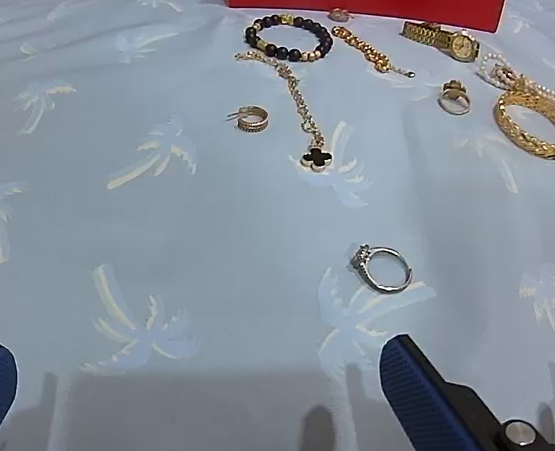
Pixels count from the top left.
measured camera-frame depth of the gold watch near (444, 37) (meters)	0.298
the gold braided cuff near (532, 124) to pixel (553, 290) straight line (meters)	0.128
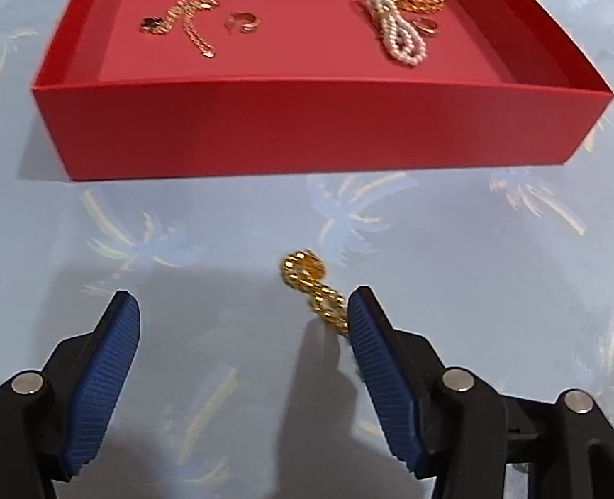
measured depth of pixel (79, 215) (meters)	0.145
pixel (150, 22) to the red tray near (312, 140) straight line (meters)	0.132
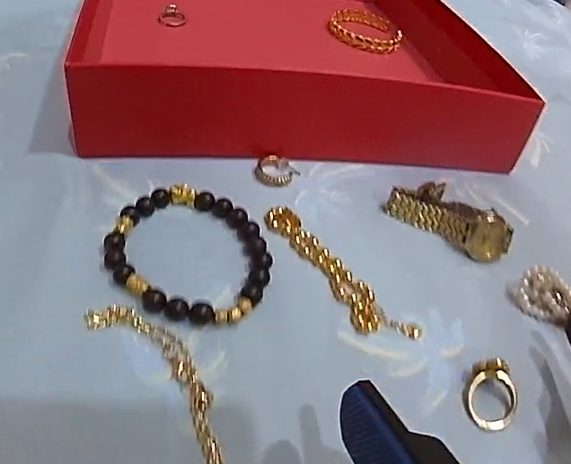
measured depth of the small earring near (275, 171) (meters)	0.225
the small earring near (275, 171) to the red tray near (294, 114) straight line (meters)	0.028
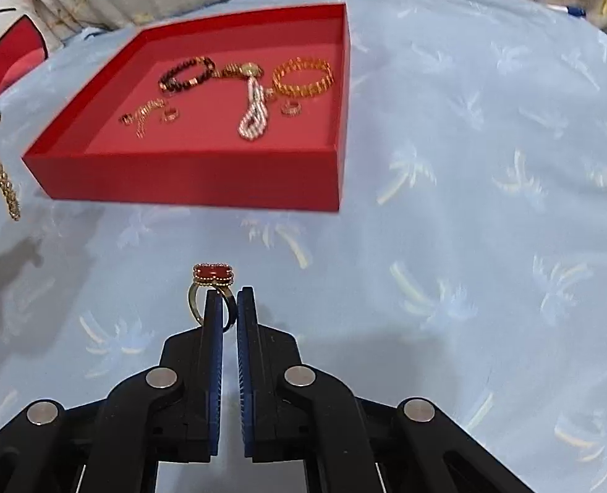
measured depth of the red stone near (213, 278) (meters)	0.130
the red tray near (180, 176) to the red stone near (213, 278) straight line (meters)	0.119
